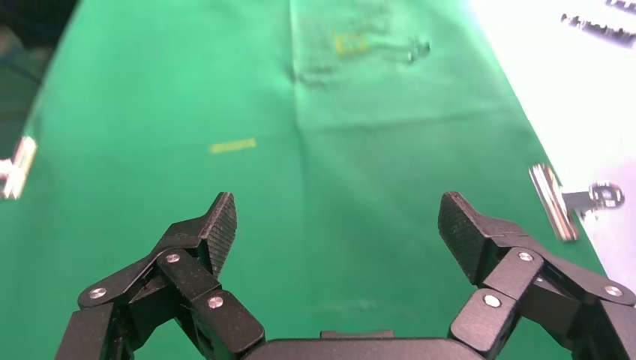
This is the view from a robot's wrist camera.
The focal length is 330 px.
(1) Compared with pixel 511,142, is pixel 391,265 closer to the camera? True or false?
Solution: True
(2) I'm trying to figure out if pixel 602,313 or pixel 592,32 is closer to the camera. Which?
Solution: Pixel 602,313.
(3) how far away is pixel 118,154 from pixel 391,265
Solution: Around 0.293 meters.
